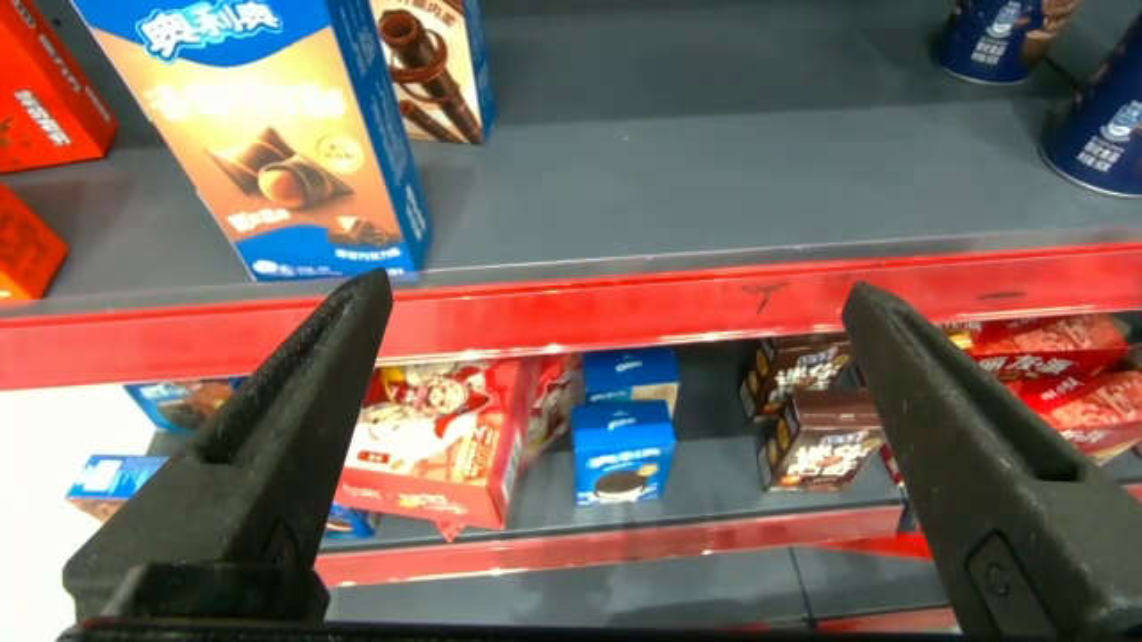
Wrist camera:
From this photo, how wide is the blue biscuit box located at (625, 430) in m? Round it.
Approximately 0.09 metres
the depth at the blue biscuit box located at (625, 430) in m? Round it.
Approximately 0.56 metres
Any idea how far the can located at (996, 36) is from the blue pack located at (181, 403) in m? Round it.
Approximately 0.80 metres
